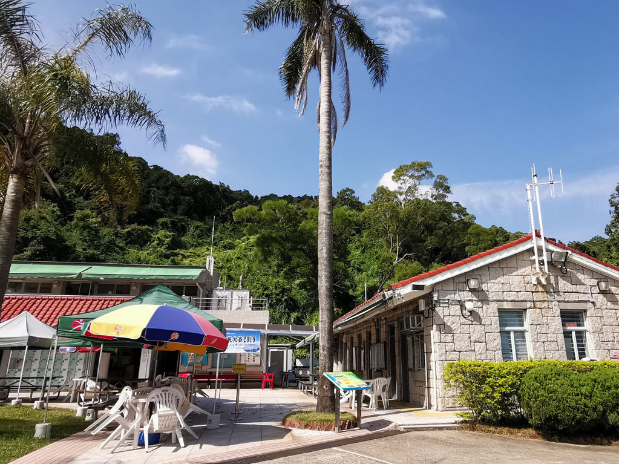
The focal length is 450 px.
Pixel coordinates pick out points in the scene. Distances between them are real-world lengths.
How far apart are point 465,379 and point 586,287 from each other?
5.17m

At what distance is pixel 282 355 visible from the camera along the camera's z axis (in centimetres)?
3225

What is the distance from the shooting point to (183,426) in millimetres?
7277

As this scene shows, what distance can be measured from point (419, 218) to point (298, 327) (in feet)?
43.7

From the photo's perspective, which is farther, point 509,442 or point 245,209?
point 245,209

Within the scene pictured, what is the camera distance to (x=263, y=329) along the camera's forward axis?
23298mm

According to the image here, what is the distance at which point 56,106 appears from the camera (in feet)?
28.5

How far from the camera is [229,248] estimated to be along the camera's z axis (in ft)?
161

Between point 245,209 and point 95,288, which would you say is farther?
point 245,209

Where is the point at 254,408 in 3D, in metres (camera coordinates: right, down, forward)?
(-1.48, 4.91, 12.75)

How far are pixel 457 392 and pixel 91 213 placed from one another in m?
42.5

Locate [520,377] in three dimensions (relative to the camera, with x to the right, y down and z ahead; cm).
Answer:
(398, 274, 813)

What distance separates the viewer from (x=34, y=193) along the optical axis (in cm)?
1031

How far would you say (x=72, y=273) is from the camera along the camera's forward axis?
24.1 meters

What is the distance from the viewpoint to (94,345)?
39.1 ft

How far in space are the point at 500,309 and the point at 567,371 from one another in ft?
11.1

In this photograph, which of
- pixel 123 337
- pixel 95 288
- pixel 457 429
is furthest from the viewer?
pixel 95 288

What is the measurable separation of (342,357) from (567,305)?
46.4 ft

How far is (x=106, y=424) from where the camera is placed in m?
7.28

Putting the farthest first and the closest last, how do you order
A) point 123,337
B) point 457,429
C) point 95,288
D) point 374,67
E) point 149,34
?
point 95,288
point 374,67
point 149,34
point 457,429
point 123,337

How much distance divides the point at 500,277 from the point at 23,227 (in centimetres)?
3768

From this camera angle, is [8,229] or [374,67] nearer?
[8,229]

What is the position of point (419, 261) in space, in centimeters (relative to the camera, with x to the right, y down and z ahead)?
(888, 232, 3527)
